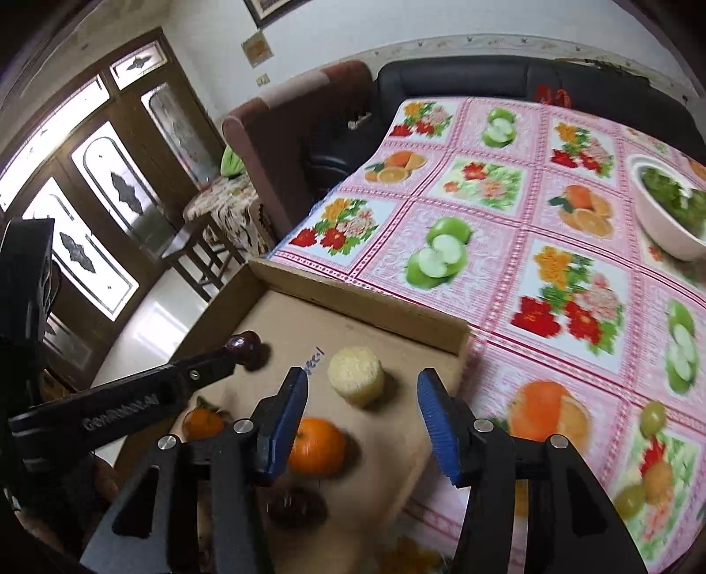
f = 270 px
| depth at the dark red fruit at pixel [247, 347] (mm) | 196 |
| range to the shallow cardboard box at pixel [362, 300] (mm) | 181 |
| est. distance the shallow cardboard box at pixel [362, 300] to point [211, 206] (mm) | 2010 |
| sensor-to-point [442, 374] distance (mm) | 165 |
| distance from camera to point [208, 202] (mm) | 1815 |
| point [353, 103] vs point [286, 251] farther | point [353, 103] |
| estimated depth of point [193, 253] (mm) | 1348 |
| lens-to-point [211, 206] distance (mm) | 1701 |
